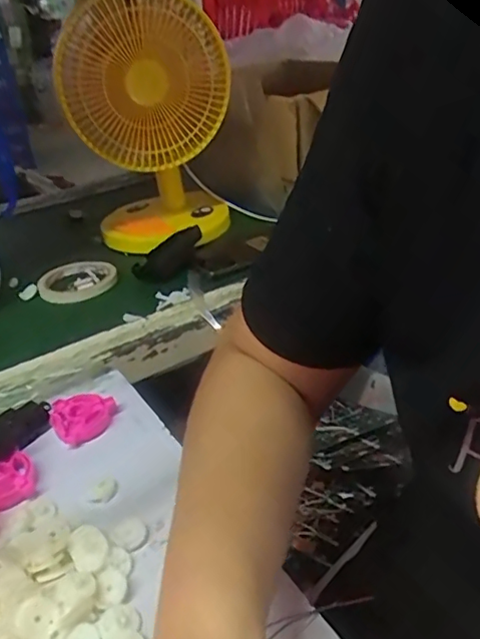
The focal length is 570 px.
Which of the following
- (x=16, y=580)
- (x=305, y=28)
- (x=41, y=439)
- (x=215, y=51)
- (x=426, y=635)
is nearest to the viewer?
(x=16, y=580)

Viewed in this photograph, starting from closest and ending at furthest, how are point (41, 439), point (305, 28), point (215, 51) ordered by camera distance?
point (41, 439) < point (215, 51) < point (305, 28)

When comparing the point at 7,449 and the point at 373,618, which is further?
the point at 7,449

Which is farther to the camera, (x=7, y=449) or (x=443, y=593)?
(x=7, y=449)

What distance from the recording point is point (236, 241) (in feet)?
2.641

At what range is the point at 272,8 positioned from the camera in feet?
7.251

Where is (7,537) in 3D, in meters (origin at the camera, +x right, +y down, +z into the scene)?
(-0.163, 0.153, 0.399)

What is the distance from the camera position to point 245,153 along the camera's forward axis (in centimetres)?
83.9

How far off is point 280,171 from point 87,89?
0.294m

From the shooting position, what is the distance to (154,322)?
610 millimetres

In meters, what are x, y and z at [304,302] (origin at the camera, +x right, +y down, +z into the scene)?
(0.041, -0.010, 0.359)

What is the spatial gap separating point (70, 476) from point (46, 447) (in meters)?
0.041

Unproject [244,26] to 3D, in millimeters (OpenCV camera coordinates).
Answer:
(15, -1069, 2050)

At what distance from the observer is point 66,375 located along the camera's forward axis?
1.791ft

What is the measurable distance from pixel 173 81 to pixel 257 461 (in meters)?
0.585

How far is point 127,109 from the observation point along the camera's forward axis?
2.365 feet

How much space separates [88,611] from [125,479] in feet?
0.373

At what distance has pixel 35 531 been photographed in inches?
15.64

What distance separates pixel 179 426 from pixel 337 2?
1997 mm

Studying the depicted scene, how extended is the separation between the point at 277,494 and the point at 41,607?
0.162 m

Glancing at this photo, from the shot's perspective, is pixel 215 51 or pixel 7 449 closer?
pixel 7 449

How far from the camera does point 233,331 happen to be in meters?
0.377

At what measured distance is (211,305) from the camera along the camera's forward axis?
63.3cm
